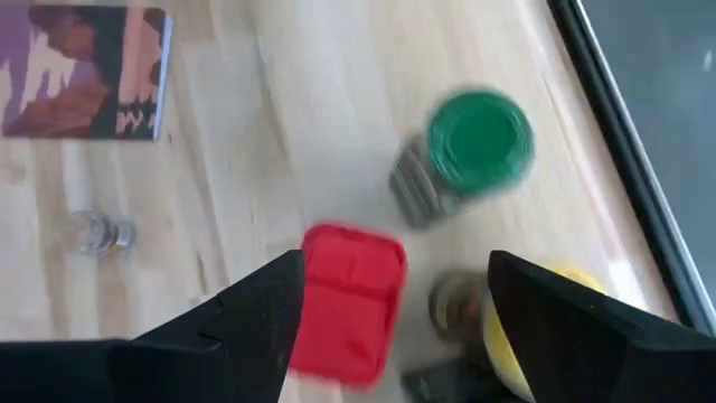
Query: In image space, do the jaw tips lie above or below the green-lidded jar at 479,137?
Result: below
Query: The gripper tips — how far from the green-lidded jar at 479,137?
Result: 7.2 centimetres
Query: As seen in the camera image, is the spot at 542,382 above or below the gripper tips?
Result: below
